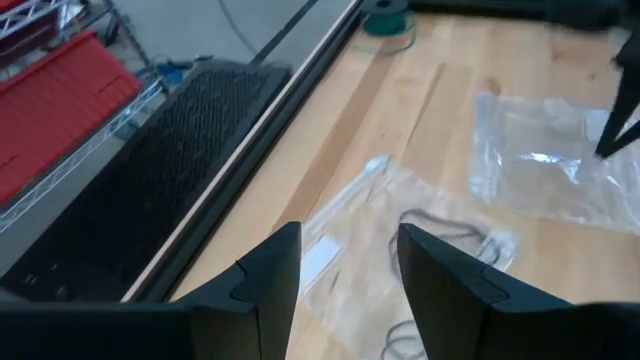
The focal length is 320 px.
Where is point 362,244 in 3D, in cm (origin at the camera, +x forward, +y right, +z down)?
(28.4, 3.5, 5.4)

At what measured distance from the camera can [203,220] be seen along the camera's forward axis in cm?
30.6

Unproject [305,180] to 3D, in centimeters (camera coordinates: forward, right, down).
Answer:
(33.7, -1.8, -0.3)

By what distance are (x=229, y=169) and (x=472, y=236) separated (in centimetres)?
24.1

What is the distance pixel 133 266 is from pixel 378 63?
17.99 inches

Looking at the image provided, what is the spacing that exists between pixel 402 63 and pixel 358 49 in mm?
73

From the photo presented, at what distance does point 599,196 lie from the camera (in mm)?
281

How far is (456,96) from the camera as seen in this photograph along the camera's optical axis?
0.381m

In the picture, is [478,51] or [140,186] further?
[140,186]

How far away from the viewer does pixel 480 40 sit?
1.448 feet

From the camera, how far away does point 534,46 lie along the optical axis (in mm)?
417

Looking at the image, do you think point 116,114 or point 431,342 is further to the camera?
point 116,114

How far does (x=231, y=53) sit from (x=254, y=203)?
189.9 centimetres

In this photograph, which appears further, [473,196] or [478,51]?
[478,51]

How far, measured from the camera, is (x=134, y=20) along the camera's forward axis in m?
2.484

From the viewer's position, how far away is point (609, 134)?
255mm

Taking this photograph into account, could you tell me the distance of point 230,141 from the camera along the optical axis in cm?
60.8
